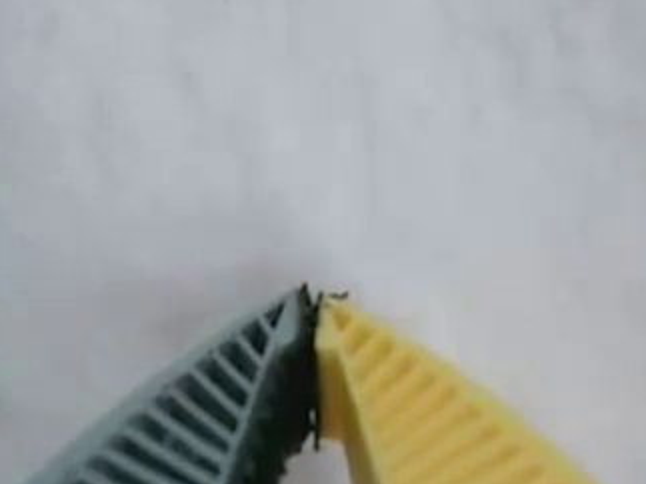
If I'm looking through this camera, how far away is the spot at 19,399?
~0.15 m

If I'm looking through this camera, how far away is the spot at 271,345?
~0.12 m

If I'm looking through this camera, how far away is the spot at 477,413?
~0.10 m

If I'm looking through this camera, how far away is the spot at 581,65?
~0.15 m

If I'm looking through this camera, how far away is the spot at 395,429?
~0.10 m

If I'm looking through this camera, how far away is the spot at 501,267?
~0.15 m

